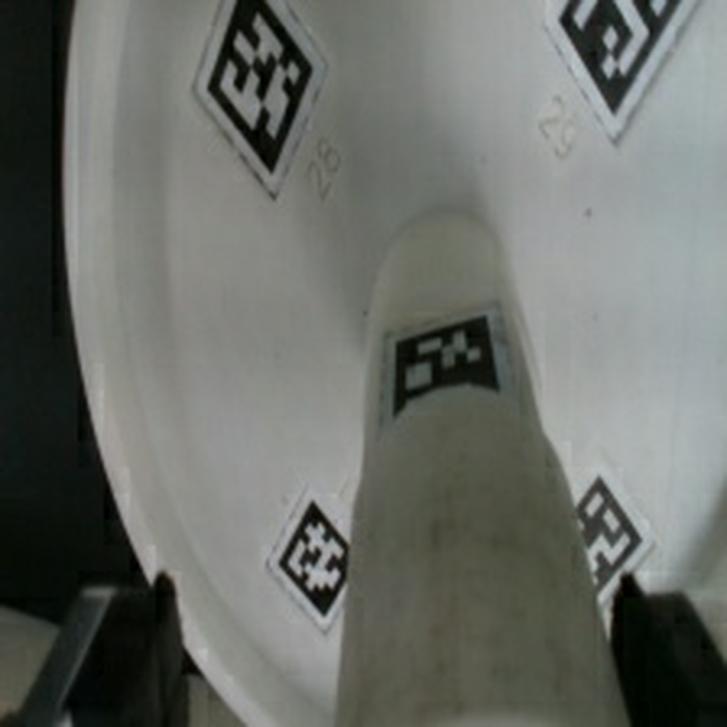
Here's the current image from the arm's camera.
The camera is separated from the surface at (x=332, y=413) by 6.3 in.
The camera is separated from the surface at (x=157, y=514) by 6.4 in.
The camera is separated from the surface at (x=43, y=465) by 6.9 in.
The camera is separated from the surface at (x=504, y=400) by 3.7 in.
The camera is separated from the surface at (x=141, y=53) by 5.3 in.
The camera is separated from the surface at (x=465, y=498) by 3.1 in.
